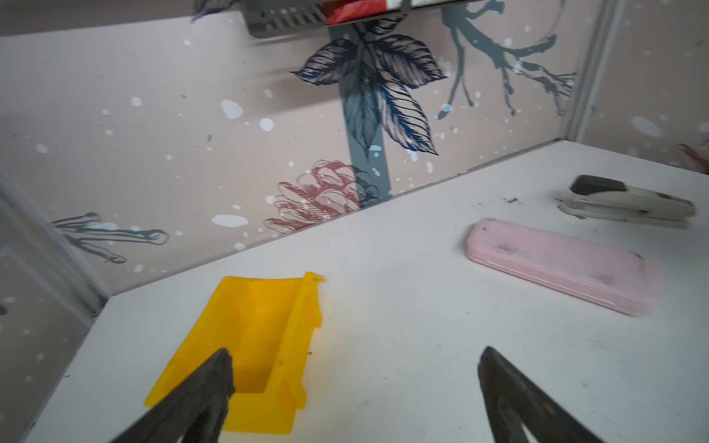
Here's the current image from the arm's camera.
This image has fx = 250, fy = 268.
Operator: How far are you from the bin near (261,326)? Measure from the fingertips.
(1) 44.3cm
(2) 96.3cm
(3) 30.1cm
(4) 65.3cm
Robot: (3) 30.1cm
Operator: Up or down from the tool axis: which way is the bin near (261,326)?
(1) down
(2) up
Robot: (1) down
